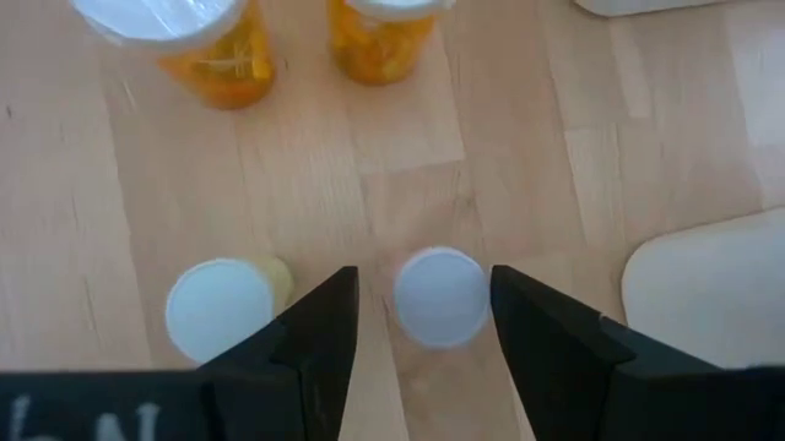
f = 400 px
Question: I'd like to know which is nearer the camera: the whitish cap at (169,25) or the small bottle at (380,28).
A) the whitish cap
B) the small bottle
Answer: A)

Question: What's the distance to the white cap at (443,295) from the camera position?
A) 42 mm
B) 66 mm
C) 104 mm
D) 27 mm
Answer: C)

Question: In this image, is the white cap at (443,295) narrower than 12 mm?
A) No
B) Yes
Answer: A)

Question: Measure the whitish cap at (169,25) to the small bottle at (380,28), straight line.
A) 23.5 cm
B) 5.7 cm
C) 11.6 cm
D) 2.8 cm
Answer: B)

